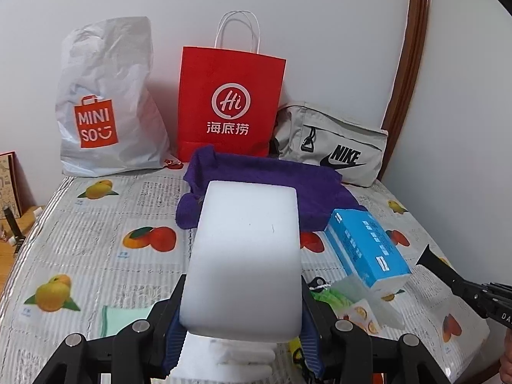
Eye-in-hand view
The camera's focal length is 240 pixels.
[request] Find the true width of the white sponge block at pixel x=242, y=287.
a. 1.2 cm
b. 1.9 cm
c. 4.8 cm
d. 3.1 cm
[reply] c
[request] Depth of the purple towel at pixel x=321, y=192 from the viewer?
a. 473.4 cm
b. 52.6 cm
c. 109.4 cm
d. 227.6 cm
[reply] b
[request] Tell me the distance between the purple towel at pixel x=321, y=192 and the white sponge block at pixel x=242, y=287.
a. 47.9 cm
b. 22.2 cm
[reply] a
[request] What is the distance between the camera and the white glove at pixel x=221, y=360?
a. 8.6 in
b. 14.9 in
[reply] a
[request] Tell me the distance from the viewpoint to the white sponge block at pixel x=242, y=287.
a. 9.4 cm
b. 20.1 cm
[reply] a
